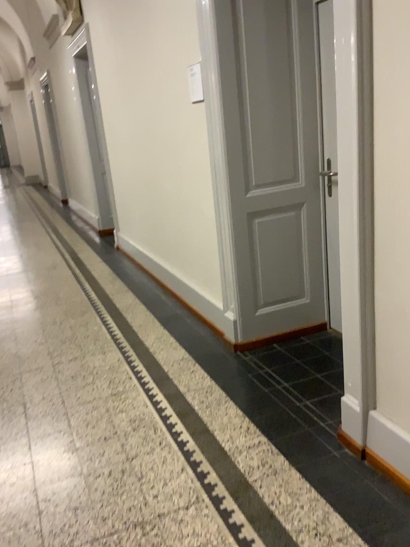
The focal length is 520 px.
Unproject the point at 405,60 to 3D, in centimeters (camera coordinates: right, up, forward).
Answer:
(61, 65, 159)

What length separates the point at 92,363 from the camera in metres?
3.32

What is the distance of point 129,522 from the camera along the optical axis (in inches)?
76.8

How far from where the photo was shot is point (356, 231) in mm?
1954

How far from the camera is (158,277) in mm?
4758

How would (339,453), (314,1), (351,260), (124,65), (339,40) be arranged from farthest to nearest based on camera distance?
(124,65) → (314,1) → (339,453) → (351,260) → (339,40)

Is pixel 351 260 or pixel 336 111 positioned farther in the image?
pixel 351 260

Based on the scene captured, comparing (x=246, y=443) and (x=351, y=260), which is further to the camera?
(x=246, y=443)

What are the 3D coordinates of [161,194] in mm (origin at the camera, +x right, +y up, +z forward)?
(-366, 655, 4300)

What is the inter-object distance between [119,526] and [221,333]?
5.45 ft

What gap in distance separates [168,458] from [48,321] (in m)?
2.17

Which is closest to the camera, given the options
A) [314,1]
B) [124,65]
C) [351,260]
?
[351,260]

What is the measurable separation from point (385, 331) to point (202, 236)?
1.82 m

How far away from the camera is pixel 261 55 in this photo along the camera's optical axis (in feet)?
9.40

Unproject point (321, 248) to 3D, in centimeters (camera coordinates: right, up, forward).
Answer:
(76, 16, 340)

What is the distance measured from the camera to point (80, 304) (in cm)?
447

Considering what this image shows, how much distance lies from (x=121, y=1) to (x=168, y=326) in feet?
9.19

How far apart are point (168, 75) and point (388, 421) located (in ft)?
8.73

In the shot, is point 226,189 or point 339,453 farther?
point 226,189

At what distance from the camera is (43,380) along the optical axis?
314 centimetres

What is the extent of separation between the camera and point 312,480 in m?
2.07

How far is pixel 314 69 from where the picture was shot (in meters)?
3.00

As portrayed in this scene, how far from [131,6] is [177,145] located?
4.48ft
